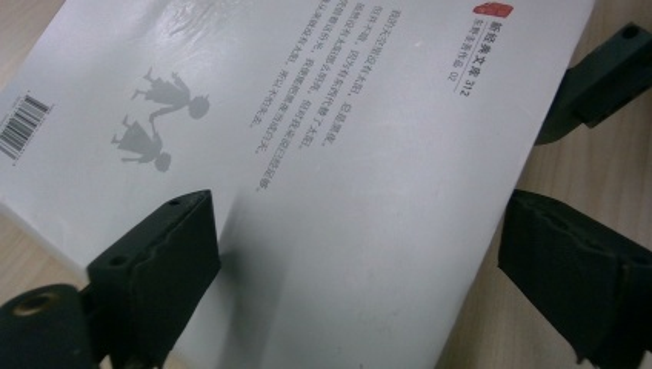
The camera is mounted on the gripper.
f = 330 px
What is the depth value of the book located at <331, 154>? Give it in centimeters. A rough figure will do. 10cm
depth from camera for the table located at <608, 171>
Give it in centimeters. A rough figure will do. 14cm
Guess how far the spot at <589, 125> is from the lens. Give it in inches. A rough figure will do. 4in
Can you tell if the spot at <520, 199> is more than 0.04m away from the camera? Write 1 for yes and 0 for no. 1
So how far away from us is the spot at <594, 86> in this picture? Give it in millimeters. 88mm
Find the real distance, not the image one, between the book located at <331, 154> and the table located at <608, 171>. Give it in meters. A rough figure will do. 0.12m
